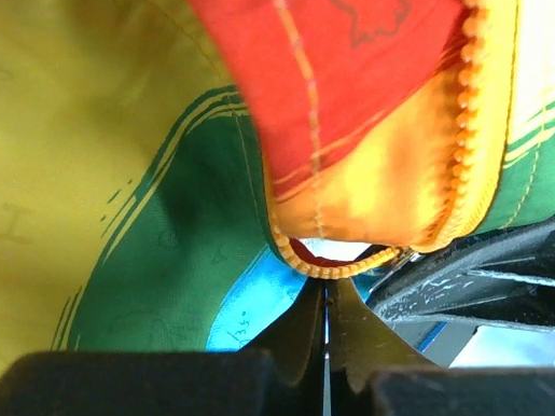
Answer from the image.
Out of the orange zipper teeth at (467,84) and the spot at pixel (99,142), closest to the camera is the orange zipper teeth at (467,84).
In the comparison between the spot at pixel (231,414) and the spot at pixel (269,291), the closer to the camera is the spot at pixel (231,414).
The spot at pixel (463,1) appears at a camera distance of 2.5 inches.
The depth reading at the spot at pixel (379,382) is 1.3 inches.
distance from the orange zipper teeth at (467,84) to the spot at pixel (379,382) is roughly 2.2 inches
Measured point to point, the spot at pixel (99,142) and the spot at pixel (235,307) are 2.8 inches apart.
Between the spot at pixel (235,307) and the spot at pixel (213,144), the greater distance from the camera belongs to the spot at pixel (235,307).
